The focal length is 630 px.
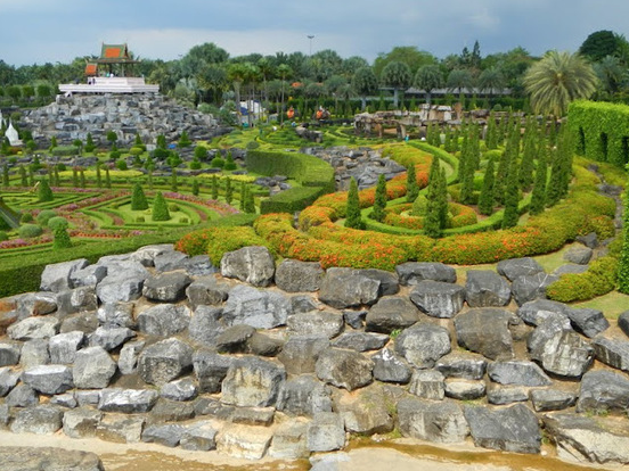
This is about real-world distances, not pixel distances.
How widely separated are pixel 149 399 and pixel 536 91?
50.3 metres

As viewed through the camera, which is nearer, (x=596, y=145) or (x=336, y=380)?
(x=336, y=380)

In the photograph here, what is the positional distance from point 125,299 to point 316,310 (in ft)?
23.2

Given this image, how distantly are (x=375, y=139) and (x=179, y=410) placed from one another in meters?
51.3

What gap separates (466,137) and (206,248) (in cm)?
1629

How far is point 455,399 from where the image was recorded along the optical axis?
1833 centimetres

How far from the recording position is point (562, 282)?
20231 mm

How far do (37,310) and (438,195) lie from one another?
15.5 meters

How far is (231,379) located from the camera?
19181 mm

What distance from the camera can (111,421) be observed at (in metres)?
18.6

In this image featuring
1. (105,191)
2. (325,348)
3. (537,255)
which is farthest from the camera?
(105,191)

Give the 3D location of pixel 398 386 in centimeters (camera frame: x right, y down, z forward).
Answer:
(255, 460, 1899)

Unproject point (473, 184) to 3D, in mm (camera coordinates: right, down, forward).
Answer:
(7691, -2449, 30294)

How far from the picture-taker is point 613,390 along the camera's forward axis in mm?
17033

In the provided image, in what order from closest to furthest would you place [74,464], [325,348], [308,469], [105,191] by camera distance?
1. [74,464]
2. [308,469]
3. [325,348]
4. [105,191]

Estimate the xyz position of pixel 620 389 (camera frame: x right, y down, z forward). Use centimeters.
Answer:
(842, 425, 1703)

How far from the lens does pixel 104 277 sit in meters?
23.7

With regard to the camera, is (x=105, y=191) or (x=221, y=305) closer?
(x=221, y=305)

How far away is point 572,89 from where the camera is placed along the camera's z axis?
56.5 meters

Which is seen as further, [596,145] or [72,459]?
[596,145]

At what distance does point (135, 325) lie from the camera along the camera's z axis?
72.0ft

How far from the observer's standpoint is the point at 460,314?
2016cm

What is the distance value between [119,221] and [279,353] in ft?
59.7
